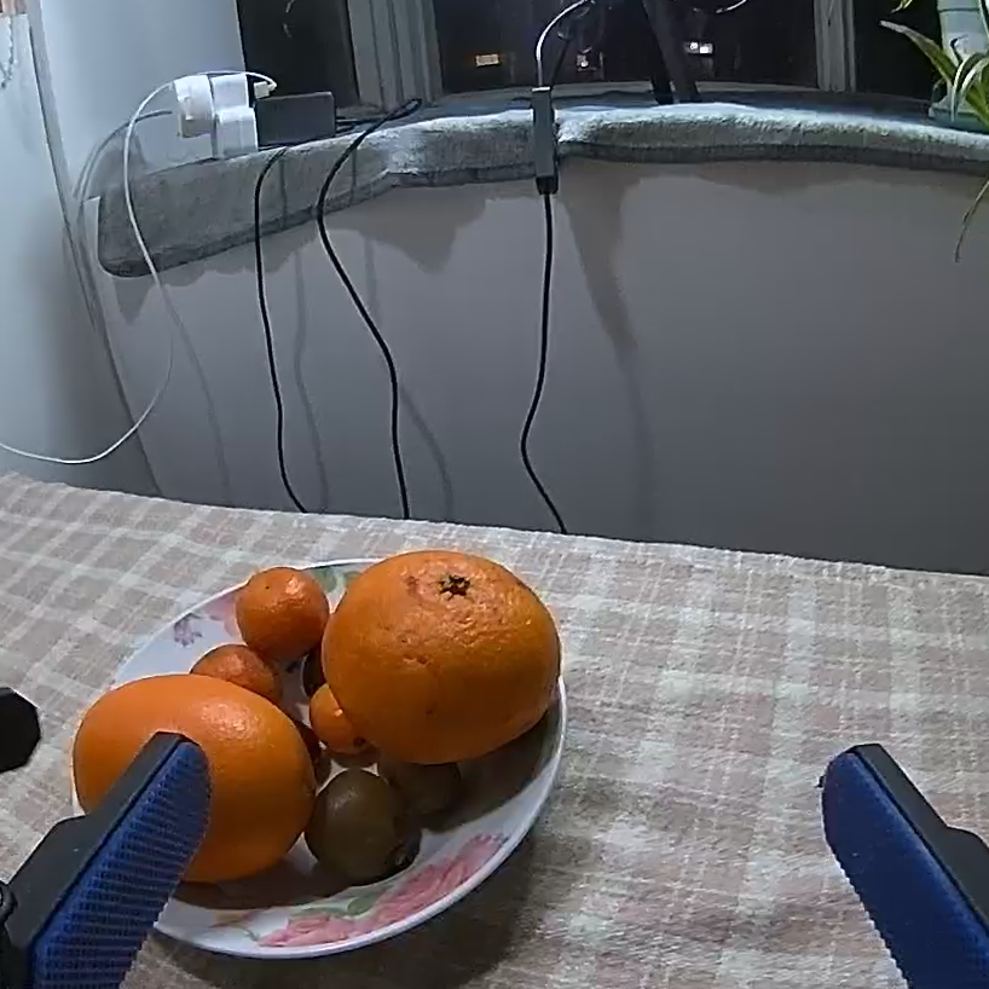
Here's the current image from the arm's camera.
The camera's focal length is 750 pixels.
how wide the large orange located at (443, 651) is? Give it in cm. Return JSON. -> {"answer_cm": 6.5}
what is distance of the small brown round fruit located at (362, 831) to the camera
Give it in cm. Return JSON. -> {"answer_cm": 20.6}
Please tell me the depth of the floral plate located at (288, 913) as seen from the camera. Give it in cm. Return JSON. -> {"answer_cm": 18.9}
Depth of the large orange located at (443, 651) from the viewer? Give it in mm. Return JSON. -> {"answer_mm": 198}
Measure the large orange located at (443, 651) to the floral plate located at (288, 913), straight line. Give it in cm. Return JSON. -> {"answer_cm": 9.2}
